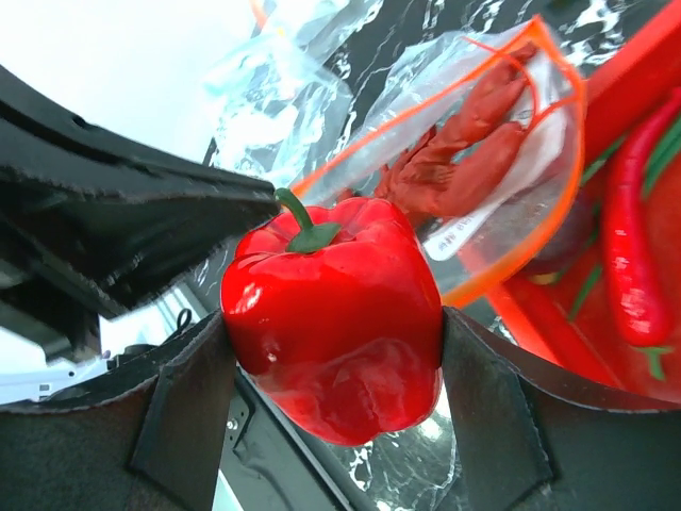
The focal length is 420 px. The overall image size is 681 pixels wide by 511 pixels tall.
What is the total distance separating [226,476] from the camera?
0.544 meters

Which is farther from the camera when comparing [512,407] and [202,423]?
[202,423]

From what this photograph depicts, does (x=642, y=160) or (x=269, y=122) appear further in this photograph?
(x=269, y=122)

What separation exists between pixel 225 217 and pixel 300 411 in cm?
8.7

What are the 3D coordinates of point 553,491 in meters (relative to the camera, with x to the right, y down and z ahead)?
(0.036, 0.039, 0.070)

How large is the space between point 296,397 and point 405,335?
41 mm

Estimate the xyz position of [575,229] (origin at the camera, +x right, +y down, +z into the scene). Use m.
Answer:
(0.144, -0.019, 0.259)

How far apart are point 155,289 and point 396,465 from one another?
0.301 meters

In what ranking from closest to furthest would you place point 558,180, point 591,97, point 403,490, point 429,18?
point 558,180 < point 591,97 < point 403,490 < point 429,18

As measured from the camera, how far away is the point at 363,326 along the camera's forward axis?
123 millimetres

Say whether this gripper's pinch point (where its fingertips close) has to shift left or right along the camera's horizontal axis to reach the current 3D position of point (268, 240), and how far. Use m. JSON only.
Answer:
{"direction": "left", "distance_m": 0.024}

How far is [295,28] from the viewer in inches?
21.95

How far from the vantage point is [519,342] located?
0.252 m

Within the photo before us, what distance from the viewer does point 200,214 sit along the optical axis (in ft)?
0.558

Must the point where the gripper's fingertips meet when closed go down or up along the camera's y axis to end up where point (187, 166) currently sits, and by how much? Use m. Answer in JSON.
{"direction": "up", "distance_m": 0.058}

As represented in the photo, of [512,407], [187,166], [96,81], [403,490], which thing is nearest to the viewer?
[512,407]

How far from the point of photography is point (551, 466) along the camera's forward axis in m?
0.068

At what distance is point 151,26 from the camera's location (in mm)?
601

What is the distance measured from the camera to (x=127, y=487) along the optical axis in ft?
0.231

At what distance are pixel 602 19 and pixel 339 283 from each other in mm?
341

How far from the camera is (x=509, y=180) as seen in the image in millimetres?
217

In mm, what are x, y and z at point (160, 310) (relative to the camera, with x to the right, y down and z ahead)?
(-324, 88, 729)

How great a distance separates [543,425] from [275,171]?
493 millimetres

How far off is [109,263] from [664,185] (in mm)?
323

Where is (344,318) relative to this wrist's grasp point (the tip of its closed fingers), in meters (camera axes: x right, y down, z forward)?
(0.002, -0.002, -0.029)

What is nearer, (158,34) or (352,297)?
(352,297)

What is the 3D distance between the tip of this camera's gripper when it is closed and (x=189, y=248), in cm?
7.8
